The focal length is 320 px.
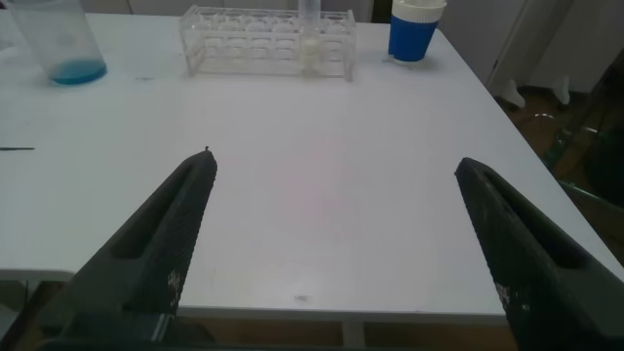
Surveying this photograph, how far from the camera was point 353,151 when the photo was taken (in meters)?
0.351

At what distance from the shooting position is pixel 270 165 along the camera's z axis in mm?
332

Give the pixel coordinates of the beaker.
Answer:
[60,44]

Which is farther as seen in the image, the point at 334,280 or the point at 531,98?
the point at 531,98

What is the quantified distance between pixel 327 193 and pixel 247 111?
0.167m

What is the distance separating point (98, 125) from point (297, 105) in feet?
0.786

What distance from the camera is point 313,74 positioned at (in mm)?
470

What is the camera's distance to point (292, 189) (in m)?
0.307

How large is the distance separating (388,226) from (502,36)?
5.102 ft

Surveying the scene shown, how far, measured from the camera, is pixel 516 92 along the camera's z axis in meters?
1.664

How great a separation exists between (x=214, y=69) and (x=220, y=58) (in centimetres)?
2.2

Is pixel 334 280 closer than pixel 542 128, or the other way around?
pixel 334 280

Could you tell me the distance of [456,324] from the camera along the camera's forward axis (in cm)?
23.5

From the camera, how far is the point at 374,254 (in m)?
0.258

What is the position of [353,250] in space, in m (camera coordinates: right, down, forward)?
(0.036, 0.058, 0.261)

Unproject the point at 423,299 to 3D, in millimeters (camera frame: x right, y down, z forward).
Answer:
(84, 89, 231)

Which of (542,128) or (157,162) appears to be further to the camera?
(542,128)

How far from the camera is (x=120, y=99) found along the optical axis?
412 millimetres
